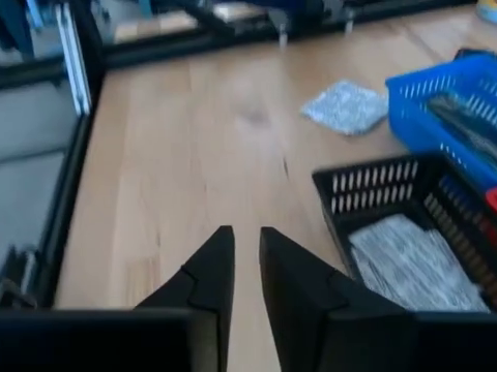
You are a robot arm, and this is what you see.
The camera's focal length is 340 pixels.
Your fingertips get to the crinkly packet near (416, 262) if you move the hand 14 centimeters right, 9 centimeters down and 13 centimeters forward.
